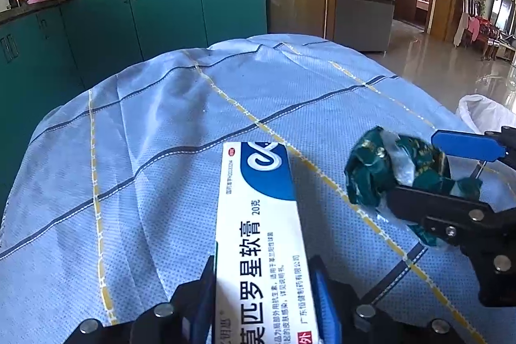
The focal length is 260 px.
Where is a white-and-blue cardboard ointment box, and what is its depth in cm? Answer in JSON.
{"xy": [265, 327], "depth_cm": 8.9}
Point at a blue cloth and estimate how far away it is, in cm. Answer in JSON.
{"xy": [161, 119], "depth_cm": 22.2}
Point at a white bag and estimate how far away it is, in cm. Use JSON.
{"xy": [475, 107], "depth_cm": 31.4}
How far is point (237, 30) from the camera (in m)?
1.401
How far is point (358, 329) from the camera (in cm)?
7.1
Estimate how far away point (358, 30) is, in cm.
151.9
